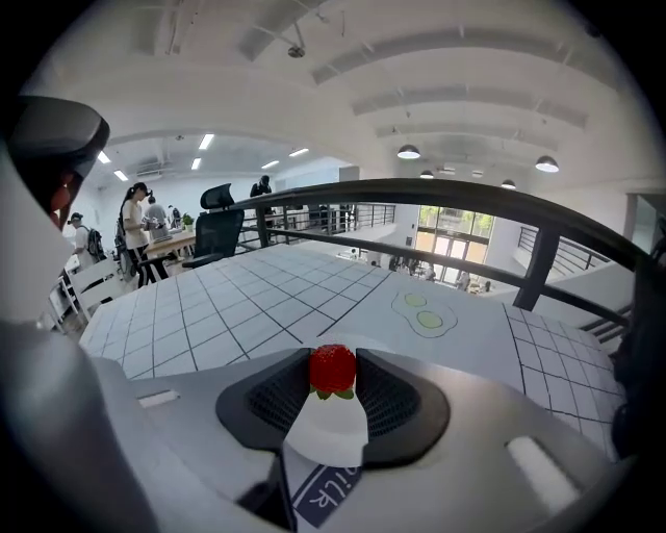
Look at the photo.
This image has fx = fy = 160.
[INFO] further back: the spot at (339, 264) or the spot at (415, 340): The spot at (339, 264)
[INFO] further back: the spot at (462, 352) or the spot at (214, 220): The spot at (214, 220)
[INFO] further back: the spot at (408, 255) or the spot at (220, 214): The spot at (220, 214)
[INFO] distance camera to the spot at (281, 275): 16.2 inches
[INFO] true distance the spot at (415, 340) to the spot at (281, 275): 13.6 inches
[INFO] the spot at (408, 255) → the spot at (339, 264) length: 9.6 inches
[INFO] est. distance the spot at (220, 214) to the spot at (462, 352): 57.7 inches
